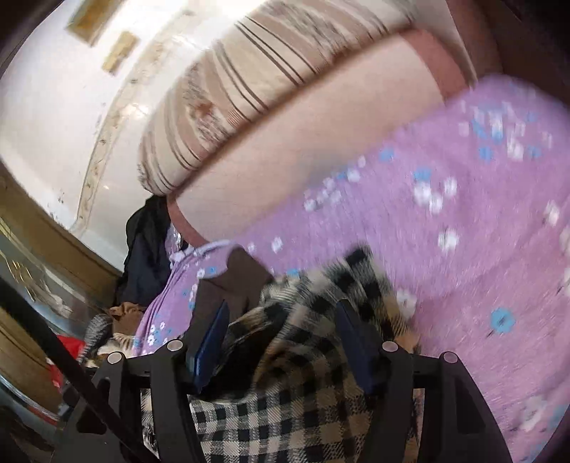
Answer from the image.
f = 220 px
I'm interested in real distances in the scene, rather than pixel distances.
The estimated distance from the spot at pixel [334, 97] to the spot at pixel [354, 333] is 37.1 cm.
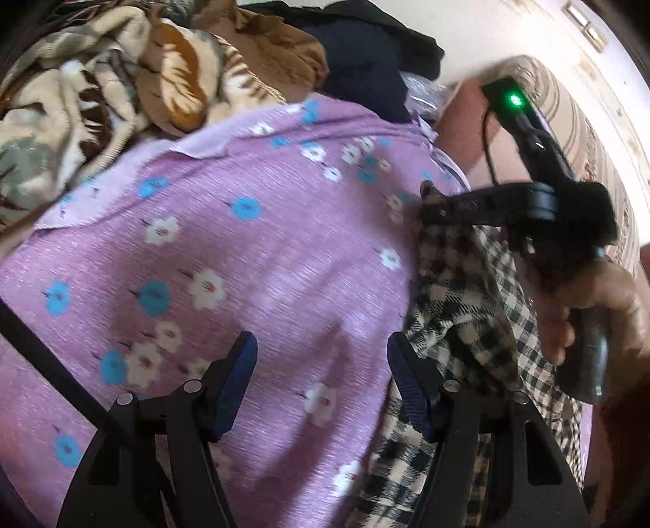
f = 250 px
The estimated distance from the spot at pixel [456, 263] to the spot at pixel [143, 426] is 23.7 cm.
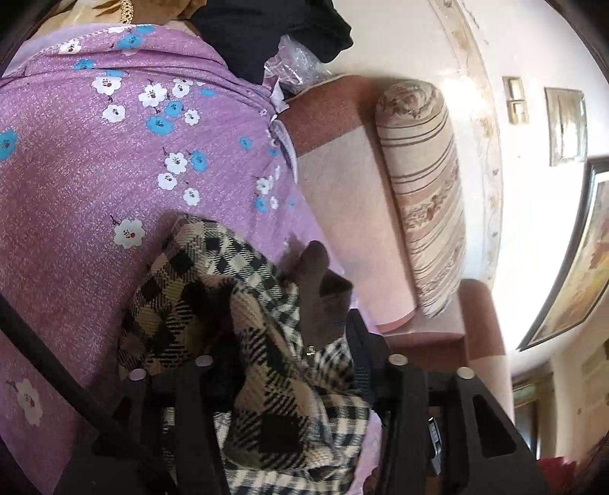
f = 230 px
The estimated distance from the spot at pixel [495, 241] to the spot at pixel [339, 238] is 80.8 cm.
